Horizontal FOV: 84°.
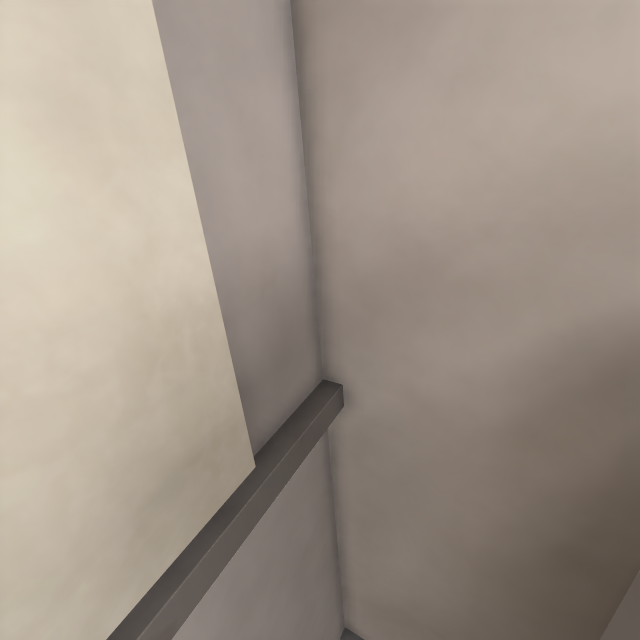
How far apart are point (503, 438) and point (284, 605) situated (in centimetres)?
51.6

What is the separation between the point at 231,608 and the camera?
512 millimetres

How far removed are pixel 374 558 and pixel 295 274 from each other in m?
0.701

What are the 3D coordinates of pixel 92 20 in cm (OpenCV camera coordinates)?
(-12.8, -16.9, 20.0)

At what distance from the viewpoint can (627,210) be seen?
0.337m

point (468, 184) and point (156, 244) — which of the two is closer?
point (156, 244)

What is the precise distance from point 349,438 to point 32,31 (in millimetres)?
655

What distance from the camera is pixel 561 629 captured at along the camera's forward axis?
0.612 metres

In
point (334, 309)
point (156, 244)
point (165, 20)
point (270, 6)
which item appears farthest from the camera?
point (334, 309)

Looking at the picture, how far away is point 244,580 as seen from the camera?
529mm

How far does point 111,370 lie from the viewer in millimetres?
244

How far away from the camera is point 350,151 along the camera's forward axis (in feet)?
1.460

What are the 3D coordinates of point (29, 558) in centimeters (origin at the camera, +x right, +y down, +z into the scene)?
(-17.9, 14.7, 21.9)

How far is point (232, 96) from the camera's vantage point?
358mm

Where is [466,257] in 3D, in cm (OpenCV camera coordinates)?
(17.7, -7.6, 42.9)

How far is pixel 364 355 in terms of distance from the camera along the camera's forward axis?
1.880ft

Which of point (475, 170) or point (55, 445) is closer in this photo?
point (55, 445)

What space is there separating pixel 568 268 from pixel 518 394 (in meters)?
0.178

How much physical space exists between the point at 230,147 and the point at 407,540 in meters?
0.771

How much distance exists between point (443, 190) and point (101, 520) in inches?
17.66

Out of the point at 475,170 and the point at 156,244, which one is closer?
the point at 156,244

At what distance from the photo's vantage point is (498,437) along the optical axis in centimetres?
51.3

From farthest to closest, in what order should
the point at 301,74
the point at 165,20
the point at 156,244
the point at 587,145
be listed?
the point at 301,74 > the point at 587,145 > the point at 165,20 > the point at 156,244
